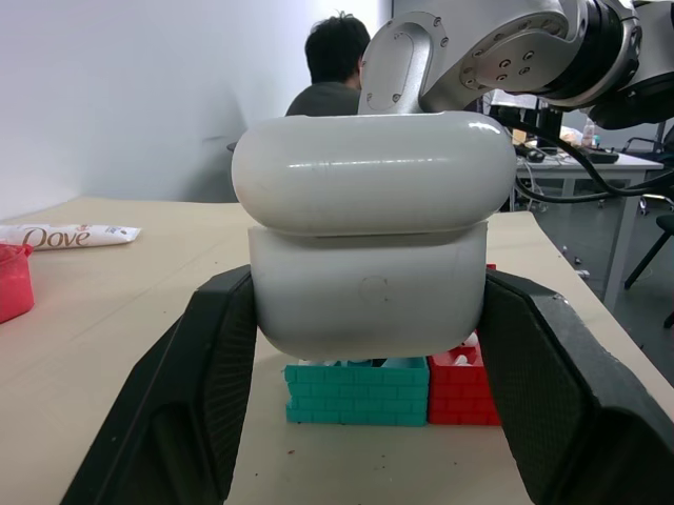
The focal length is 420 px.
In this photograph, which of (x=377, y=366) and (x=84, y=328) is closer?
(x=377, y=366)

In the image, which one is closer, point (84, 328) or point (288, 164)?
point (288, 164)

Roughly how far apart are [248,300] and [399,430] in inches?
6.74

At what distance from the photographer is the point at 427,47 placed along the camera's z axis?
0.687 feet

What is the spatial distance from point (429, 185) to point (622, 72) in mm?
251

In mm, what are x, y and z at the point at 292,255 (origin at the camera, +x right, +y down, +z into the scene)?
(-9, 0, 84)

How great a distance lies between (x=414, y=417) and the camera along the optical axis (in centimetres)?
22.1

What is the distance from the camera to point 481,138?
0.076 meters

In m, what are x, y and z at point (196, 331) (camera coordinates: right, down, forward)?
(-0.023, 0.013, 0.069)

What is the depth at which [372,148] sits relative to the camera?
0.247ft

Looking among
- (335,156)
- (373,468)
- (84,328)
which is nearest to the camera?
(335,156)

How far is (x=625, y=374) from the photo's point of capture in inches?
2.38

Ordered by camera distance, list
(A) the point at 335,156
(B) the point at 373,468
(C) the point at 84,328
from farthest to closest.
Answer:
1. (C) the point at 84,328
2. (B) the point at 373,468
3. (A) the point at 335,156

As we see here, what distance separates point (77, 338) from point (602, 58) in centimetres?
42.1

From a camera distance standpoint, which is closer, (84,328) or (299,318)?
(299,318)

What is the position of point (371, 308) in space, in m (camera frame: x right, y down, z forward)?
(0.008, 0.011, 0.084)

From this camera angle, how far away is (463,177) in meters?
0.075

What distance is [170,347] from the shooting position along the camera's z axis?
6.7cm

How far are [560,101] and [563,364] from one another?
10.38 inches

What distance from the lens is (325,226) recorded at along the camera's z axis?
7.8cm

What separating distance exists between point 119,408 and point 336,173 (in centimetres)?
5.2

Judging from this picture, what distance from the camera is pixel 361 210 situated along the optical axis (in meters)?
0.076

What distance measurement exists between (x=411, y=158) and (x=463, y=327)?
38 millimetres
